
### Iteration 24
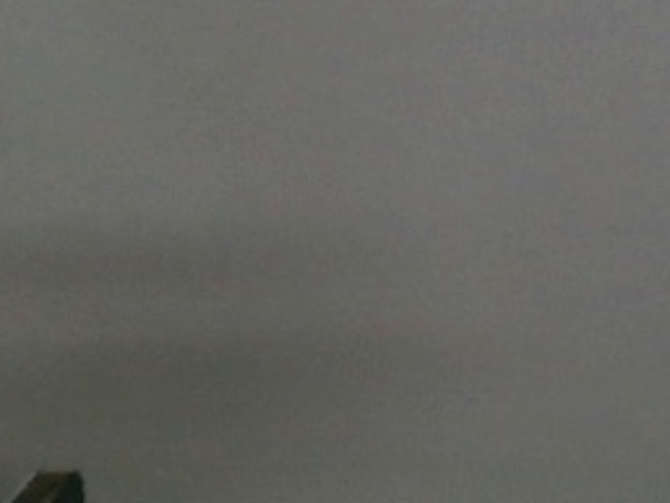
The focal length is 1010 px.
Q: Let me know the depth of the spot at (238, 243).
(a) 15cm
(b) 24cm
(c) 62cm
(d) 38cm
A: c
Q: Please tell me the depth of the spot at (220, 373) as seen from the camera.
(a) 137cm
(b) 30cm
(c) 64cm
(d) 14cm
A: c
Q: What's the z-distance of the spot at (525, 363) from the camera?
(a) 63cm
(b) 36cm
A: a

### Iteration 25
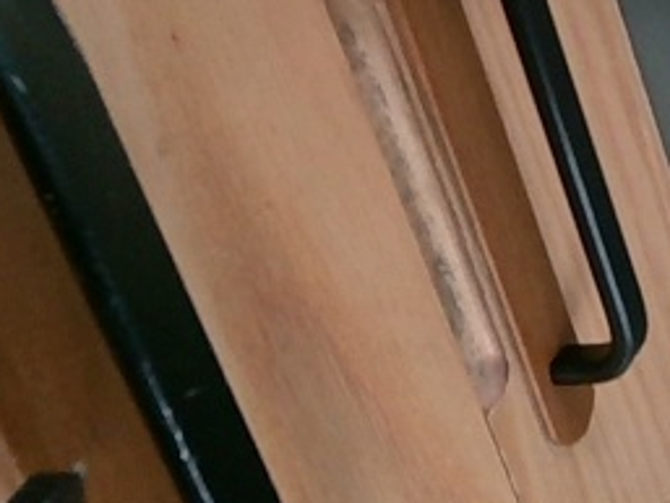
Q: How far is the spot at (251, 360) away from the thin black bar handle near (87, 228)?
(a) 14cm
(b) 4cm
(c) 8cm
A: c

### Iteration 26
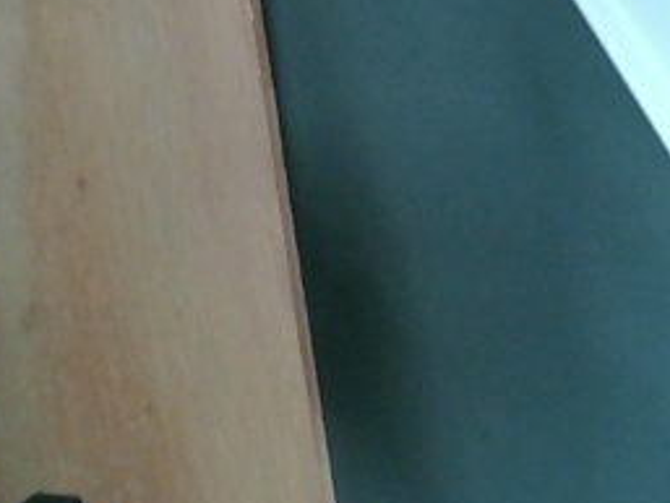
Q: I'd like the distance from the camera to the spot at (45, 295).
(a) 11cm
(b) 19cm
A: b
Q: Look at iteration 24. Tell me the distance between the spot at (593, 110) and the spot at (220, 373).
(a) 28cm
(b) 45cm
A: a

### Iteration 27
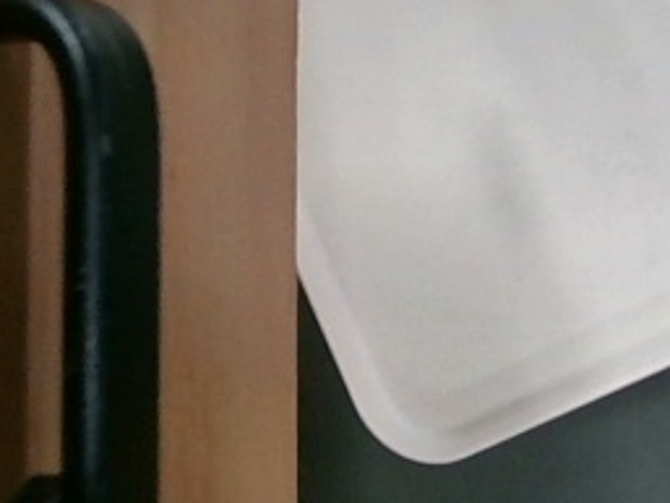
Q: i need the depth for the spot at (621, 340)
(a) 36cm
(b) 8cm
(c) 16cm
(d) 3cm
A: a
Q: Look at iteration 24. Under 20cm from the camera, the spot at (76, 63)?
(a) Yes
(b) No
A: b
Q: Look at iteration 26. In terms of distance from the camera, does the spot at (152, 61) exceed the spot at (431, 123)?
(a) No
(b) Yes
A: a

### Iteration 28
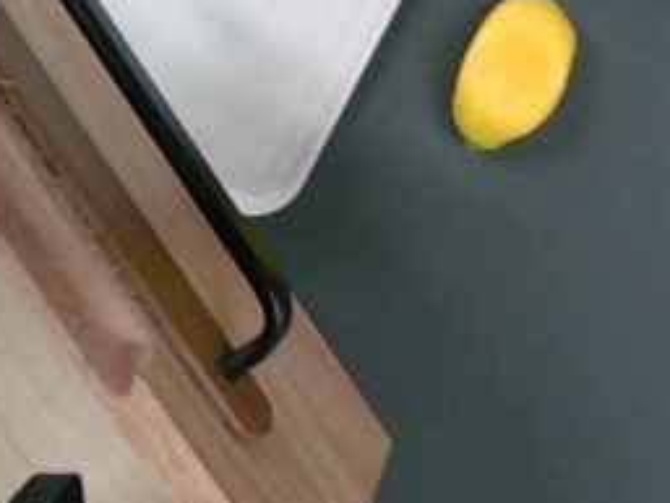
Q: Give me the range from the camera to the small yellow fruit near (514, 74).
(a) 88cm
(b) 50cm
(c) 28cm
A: b
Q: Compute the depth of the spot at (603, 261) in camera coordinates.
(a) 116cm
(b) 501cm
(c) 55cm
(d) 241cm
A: c
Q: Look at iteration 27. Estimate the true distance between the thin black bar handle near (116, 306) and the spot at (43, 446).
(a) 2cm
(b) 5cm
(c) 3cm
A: b
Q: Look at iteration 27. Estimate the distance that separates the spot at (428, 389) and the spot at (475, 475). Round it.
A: 4cm
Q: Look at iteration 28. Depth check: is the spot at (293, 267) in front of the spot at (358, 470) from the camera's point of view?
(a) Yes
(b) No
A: b
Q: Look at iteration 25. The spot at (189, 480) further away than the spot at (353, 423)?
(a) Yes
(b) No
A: b
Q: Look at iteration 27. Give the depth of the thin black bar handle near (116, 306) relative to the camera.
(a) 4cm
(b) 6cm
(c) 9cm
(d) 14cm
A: d
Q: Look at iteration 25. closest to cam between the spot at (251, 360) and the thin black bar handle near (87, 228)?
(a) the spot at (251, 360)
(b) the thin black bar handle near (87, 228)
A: b
